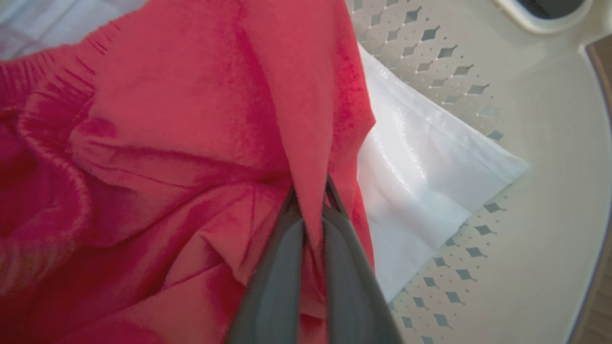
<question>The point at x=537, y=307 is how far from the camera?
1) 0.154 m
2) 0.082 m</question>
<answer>2</answer>
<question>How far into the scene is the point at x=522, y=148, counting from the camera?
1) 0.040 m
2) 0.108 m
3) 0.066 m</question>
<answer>2</answer>
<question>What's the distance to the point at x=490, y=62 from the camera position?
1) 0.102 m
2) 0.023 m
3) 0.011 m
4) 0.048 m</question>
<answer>1</answer>
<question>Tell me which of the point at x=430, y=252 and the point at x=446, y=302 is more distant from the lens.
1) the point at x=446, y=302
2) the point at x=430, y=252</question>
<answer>2</answer>
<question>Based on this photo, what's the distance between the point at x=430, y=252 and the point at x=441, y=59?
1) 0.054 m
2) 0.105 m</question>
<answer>2</answer>
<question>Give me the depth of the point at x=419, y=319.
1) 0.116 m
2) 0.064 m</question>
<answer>1</answer>
